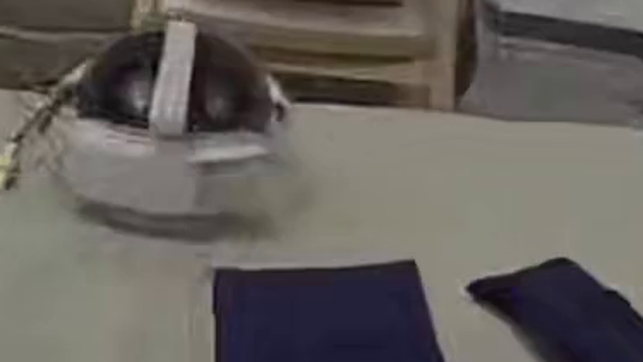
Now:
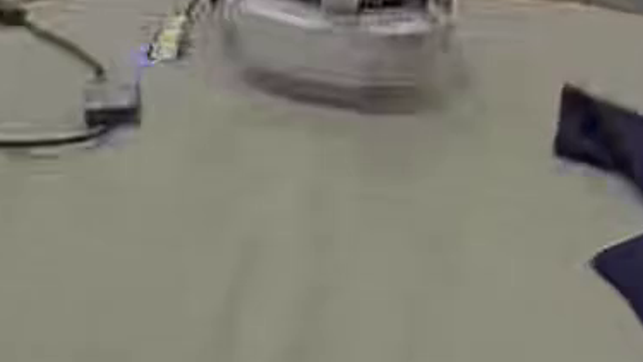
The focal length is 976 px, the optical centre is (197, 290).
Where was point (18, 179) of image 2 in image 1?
out of view
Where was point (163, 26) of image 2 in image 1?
out of view
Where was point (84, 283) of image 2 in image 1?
out of view
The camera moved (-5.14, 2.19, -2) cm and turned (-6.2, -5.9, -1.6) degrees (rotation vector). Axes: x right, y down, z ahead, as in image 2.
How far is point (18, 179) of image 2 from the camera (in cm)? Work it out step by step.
Match in image 1: out of view, so can't triangulate
Estimated depth ~ 60.6 cm
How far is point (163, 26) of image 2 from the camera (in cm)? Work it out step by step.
Match in image 1: out of view, so can't triangulate
Estimated depth ~ 85.6 cm
